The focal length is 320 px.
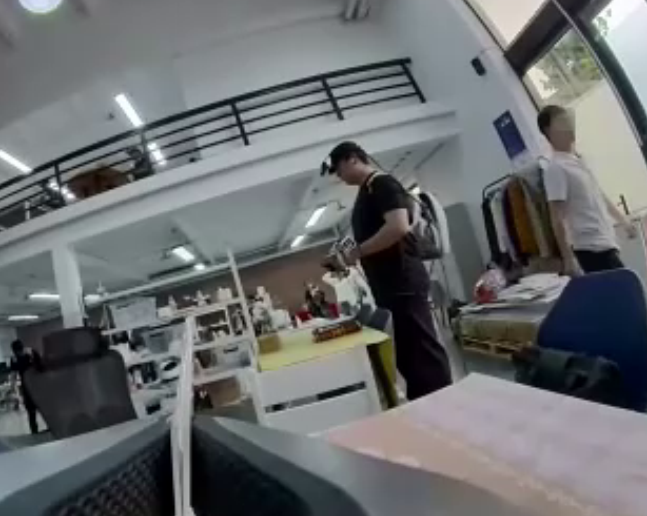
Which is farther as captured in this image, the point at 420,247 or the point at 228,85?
the point at 228,85

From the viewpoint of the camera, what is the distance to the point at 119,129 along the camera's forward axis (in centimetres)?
572.6

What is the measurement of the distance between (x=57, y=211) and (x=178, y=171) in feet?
5.47

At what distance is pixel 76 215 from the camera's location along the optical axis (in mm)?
3017

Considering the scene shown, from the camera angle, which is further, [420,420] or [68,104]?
[68,104]

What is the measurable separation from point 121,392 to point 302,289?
688.3cm

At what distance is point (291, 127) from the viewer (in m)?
4.15

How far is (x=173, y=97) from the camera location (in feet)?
18.32

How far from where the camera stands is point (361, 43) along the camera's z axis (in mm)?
4712

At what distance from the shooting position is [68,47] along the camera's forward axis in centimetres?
344.8

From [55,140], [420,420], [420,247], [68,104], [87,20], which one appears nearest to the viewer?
[420,420]

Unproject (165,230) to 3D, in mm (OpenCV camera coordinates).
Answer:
(-2486, -464, 4658)

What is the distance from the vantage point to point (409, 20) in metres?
4.28

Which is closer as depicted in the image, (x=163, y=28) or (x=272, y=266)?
(x=163, y=28)

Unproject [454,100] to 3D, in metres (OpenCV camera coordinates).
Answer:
(1.848, -2.042, 4.254)

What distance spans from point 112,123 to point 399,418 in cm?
740.3

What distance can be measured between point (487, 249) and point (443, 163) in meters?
1.38

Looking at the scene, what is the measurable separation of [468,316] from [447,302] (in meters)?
1.74

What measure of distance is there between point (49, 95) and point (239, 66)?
3106 millimetres

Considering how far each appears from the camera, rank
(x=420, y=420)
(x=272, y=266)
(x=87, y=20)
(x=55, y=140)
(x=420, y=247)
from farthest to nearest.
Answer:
(x=272, y=266)
(x=55, y=140)
(x=87, y=20)
(x=420, y=247)
(x=420, y=420)

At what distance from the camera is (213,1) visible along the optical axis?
13.585 feet

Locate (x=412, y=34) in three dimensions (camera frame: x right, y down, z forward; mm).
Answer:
(1502, -3160, 4382)

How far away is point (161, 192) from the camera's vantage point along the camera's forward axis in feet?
11.03
